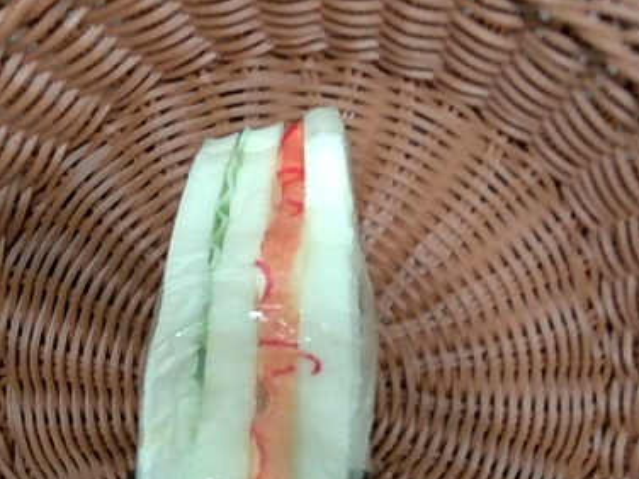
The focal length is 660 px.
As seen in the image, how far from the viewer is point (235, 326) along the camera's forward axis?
14.9 centimetres

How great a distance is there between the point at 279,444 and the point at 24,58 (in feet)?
0.437

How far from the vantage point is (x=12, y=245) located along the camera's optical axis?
0.227m

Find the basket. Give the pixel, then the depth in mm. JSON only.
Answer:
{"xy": [570, 214], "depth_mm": 220}

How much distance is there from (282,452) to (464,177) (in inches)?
4.67

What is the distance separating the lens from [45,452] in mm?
232

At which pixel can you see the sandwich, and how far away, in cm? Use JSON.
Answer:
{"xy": [255, 386], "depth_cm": 14.1}

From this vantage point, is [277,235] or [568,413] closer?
[277,235]

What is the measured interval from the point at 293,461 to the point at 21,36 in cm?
13.9

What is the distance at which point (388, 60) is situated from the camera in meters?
0.214

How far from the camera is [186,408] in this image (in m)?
0.140

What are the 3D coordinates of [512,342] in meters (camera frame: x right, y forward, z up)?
(0.065, 0.221, -0.035)

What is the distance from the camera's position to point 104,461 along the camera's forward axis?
231 mm

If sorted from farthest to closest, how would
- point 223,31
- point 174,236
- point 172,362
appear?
point 223,31 → point 174,236 → point 172,362

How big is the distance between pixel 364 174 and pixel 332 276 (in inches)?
2.76

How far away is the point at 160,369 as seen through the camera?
0.482 ft

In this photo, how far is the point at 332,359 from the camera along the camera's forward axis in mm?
146

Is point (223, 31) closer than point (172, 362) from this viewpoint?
No

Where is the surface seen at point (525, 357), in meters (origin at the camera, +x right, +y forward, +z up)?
(0.069, 0.220, -0.040)
